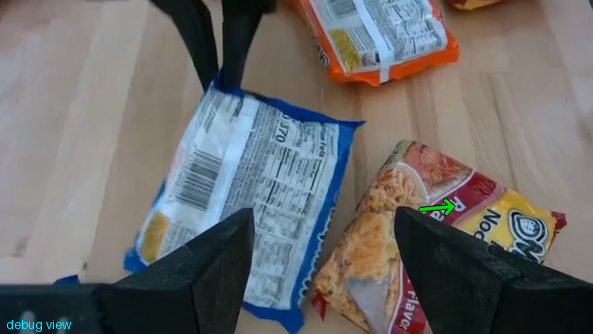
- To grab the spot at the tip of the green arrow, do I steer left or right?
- right
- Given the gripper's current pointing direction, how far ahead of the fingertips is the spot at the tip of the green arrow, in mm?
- 63 mm
